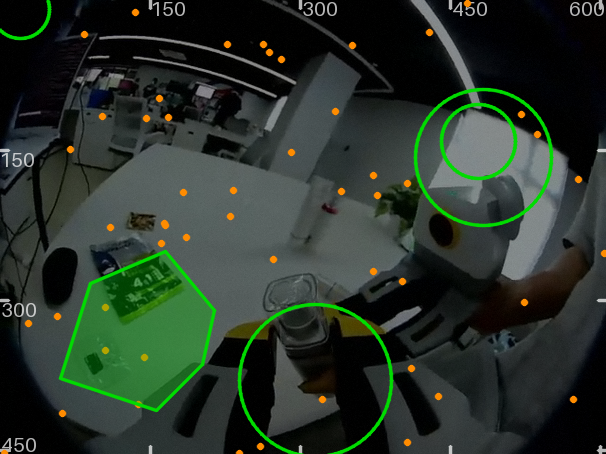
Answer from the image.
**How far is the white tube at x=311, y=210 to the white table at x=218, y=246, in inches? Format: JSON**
{"estimate_in": 8.4}

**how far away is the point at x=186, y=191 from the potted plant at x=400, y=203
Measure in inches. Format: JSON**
{"estimate_in": 40.2}

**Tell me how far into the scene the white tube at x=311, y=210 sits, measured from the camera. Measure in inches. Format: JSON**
{"estimate_in": 17.6}

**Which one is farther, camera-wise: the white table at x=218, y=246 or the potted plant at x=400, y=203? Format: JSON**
{"estimate": "potted plant"}

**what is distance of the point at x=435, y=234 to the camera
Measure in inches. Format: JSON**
{"estimate_in": 4.5}

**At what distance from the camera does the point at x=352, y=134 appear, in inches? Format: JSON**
{"estimate_in": 131.7}

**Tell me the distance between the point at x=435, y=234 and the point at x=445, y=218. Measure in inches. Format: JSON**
{"estimate_in": 0.6}

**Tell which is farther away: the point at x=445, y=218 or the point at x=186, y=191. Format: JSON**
{"estimate": "point at x=186, y=191"}

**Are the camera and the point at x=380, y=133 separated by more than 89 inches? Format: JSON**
{"estimate": true}

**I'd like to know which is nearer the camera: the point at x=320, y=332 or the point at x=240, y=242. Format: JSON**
{"estimate": "point at x=320, y=332"}

